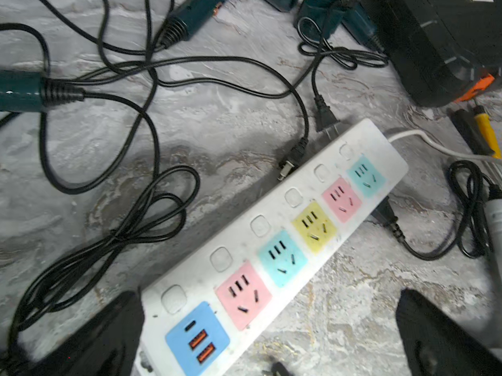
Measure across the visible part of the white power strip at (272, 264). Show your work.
Actual span ≈ 7.7 cm
Opposite edges: (229, 224), (300, 289)
Span in the image = √((300 − 229)² + (289 − 224)²) = 96 px
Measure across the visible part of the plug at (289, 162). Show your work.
Actual span ≈ 5.0 cm
Opposite edges: (277, 177), (307, 143)
Span in the image = √((307 − 277)² + (177 − 143)²) = 45 px
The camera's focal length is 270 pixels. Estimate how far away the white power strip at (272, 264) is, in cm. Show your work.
Depth = focal length × actual span ÷ span in the image = 270 × 7.7 ÷ 96 = 21.7 cm
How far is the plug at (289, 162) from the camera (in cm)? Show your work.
Depth = focal length × actual span ÷ span in the image = 270 × 5.0 ÷ 45 = 30.0 cm
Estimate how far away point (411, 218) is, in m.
0.323
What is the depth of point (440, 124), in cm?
40.6
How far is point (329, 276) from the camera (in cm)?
26.6
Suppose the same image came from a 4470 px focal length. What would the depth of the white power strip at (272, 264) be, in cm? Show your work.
Depth = focal length × actual span ÷ span in the image = 4470 × 7.7 ÷ 96 = 358.5 cm
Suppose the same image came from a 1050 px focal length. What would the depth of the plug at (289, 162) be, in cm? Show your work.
Depth = focal length × actual span ÷ span in the image = 1050 × 5.0 ÷ 45 = 116.7 cm
